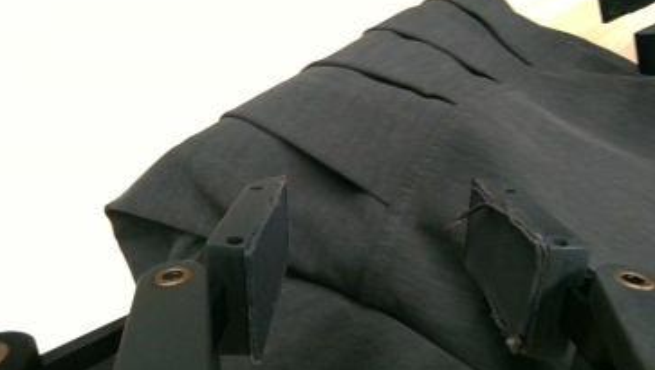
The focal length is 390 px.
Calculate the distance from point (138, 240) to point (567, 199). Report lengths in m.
0.165 m
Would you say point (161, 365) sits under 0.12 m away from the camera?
yes
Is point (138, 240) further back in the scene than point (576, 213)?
yes
